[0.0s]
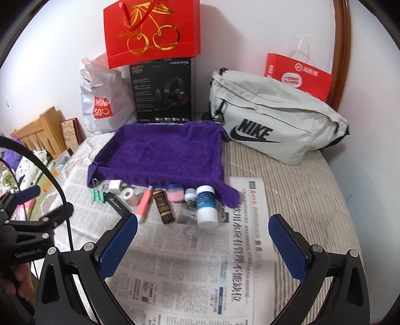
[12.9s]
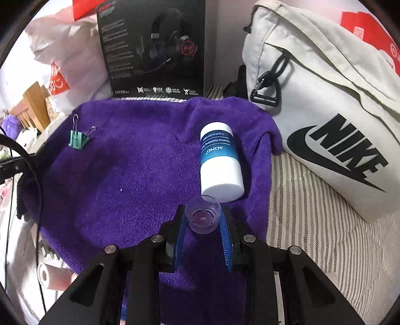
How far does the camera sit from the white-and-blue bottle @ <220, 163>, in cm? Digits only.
12.4
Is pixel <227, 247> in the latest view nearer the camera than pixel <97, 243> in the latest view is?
yes
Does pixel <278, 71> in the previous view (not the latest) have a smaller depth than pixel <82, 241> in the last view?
no
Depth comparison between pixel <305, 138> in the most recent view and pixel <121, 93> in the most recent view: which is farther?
pixel <121, 93> in the most recent view
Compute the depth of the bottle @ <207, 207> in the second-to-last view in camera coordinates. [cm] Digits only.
25.9
